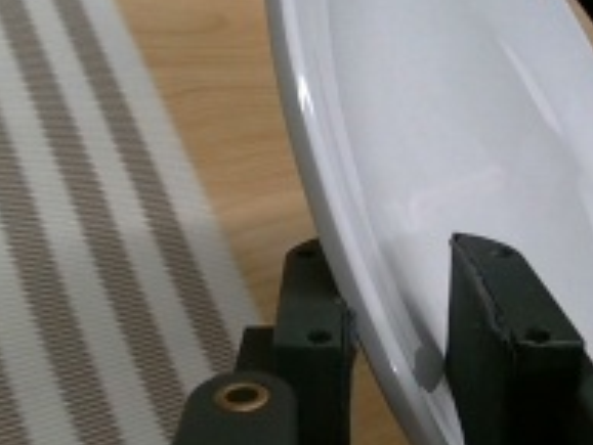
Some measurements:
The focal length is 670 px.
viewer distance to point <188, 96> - 27.3 cm
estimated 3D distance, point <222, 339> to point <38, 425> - 6.3 cm
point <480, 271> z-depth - 9.2 cm
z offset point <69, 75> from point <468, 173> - 6.7 cm
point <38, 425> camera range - 17.5 cm
